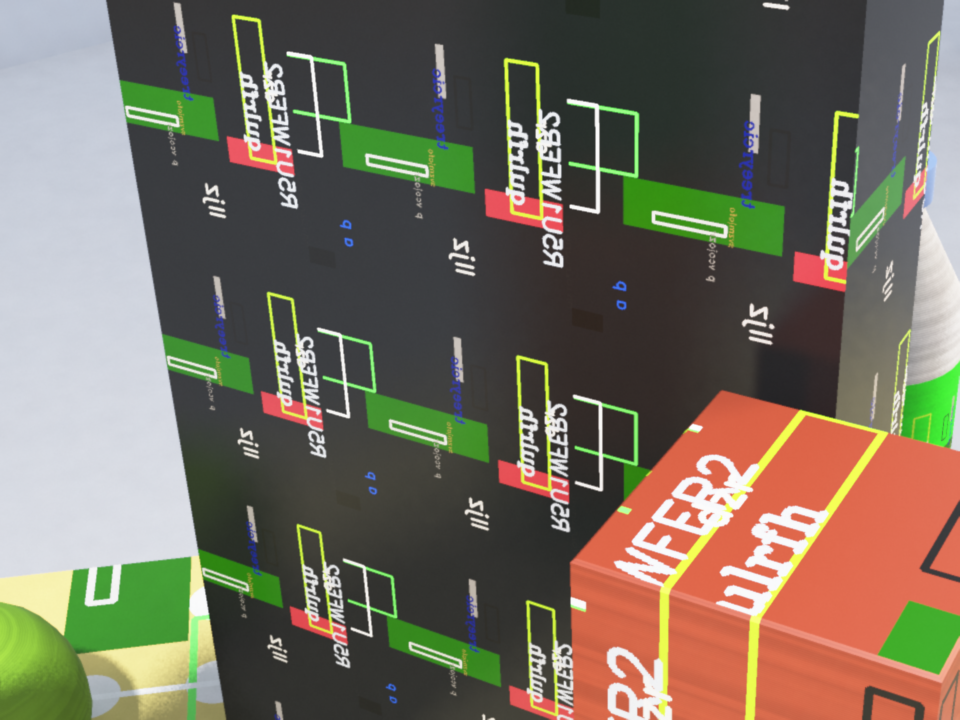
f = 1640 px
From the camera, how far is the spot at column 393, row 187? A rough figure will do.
40 cm
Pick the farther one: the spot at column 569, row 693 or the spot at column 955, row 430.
the spot at column 955, row 430
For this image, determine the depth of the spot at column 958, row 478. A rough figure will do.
33 cm
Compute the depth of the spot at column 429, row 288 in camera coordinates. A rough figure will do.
41 cm
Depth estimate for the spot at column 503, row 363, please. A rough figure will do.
40 cm
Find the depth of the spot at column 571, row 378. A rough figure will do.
40 cm
